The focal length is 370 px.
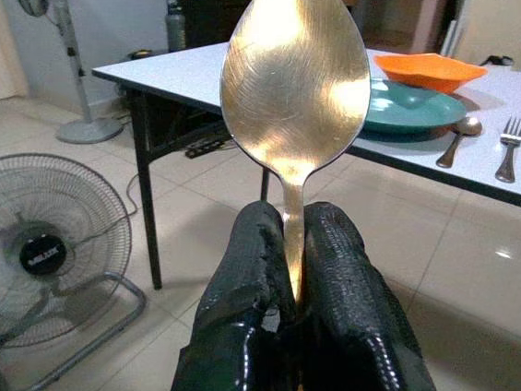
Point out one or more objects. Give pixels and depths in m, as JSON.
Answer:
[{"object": "spoon", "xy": [294, 87], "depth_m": 0.114}]

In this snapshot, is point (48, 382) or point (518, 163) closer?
point (518, 163)

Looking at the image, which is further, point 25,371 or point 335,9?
point 25,371

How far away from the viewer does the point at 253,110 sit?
4.45 inches

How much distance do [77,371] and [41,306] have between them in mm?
190

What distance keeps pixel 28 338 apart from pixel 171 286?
1.242 ft

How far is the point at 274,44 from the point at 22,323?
39.97 inches

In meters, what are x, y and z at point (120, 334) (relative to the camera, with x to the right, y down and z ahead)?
(-0.379, 0.375, 1.015)

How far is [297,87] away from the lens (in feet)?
0.38

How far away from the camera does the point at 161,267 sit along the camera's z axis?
120.8 cm

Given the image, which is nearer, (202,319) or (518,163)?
(202,319)

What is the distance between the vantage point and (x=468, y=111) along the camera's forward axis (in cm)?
61.7

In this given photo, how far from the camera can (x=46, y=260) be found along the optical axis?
0.83 metres

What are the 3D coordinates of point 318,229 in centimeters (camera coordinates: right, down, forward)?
(1.3, 0.7, 8.1)

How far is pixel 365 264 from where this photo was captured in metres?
0.07

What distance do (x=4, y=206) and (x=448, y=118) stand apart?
2.856 feet

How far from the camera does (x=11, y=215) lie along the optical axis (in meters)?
0.81

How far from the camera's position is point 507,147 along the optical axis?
0.51 m
